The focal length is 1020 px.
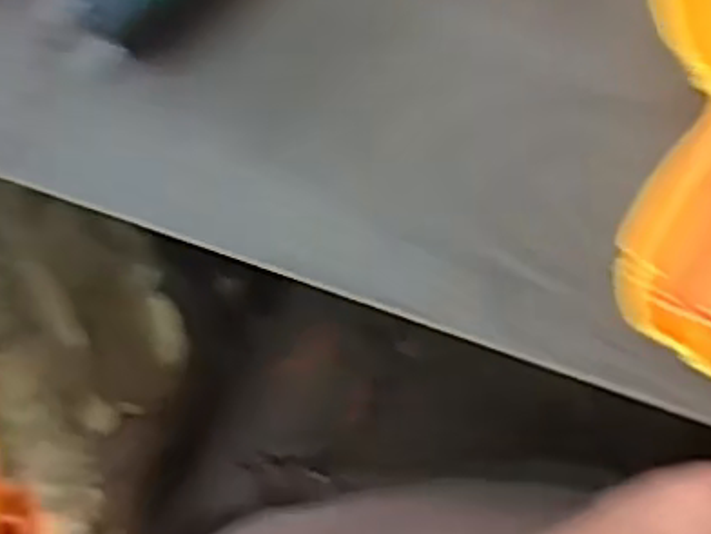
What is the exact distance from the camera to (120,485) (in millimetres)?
383

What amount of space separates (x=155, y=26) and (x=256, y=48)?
0.089 ft

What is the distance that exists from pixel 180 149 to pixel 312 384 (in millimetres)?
148

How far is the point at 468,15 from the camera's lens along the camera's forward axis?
263 mm

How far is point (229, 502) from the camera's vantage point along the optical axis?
36.0 centimetres

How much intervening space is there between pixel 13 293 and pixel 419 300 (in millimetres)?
187

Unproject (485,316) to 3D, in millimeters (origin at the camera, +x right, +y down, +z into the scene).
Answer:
(33, 12, 259)

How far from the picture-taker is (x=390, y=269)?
265 mm

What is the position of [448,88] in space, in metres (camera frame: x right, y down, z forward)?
(0.024, -0.047, 0.265)

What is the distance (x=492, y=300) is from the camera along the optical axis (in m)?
0.259

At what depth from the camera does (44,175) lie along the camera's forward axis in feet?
0.889

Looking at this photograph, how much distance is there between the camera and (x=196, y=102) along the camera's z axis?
0.881ft

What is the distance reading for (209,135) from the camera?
26.9 centimetres

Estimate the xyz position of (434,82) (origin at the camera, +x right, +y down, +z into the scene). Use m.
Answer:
(0.021, -0.049, 0.266)

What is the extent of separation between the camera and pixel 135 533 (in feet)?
1.275
